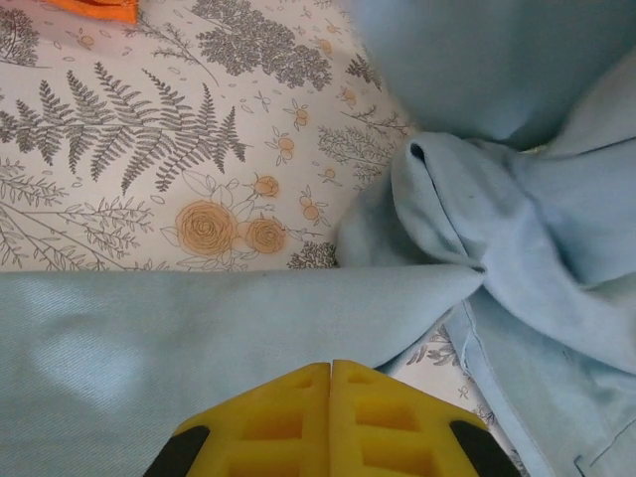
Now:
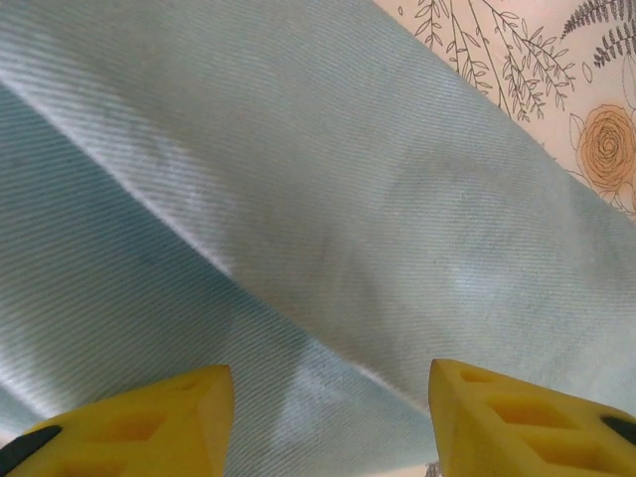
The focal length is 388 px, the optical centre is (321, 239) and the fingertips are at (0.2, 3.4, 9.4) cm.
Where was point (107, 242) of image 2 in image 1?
out of view
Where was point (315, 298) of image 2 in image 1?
out of view
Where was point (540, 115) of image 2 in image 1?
[136, 245]
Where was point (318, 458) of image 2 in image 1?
out of view
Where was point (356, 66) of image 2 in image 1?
out of view
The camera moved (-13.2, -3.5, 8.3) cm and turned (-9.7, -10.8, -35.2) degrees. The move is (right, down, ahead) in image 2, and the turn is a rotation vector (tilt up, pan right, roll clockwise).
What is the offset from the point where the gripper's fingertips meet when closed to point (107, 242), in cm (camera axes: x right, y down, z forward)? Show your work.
Same point in image 1: out of view, so can't triangulate
Estimated depth ≈ 8.8 cm
Right of the camera = (x - centre x) · depth / focal length = (107 - 321) · 8.8 / 388 = -4.9 cm
Down from the camera = (y - centre y) · depth / focal length = (242 - 239) · 8.8 / 388 = 0.1 cm
From the fingertips = (right, down, depth) - fingertips = (-4.9, 0.1, 8.8) - (0.2, 3.4, 9.4) = (-5.1, -3.3, -0.6) cm
Between the fingers? no
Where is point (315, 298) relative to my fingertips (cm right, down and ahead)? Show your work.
Same point in image 1: out of view, so can't triangulate
Estimated depth ≈ 10.5 cm
Right of the camera = (x - centre x) · depth / focal length = (315 - 321) · 10.5 / 388 = -0.2 cm
Down from the camera = (y - centre y) · depth / focal length = (298 - 239) · 10.5 / 388 = 1.6 cm
From the fingertips = (right, down, depth) - fingertips = (-0.2, 1.6, 10.5) - (0.2, 3.4, 9.4) = (-0.4, -1.8, 1.1) cm
Between the fingers? no
